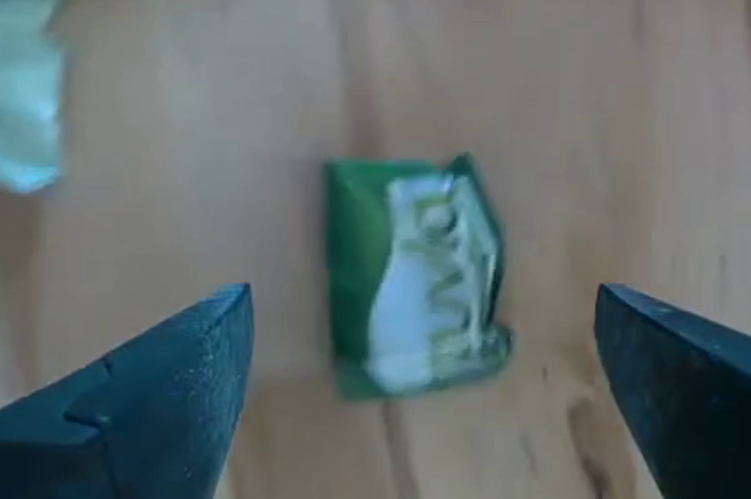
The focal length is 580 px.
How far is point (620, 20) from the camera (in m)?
0.11
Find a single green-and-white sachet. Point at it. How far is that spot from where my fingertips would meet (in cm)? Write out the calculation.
Where the fingertips would meet: pixel (432, 306), depth ≈ 10.9 cm
Single green-and-white sachet: pixel (415, 278), depth ≈ 11.5 cm
Forward = object depth - fingertip depth = 11.5 - 10.9 = 0.6 cm
Right of the fingertips ≈ -0.3 cm
Down from the fingertips ≈ -0.4 cm
Total distance = √(forward² + right² + down²) = √(0.6² + (-0.3)² + (-0.4)²) = 0.8 cm
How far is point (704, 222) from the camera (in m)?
0.12
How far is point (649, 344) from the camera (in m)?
0.09
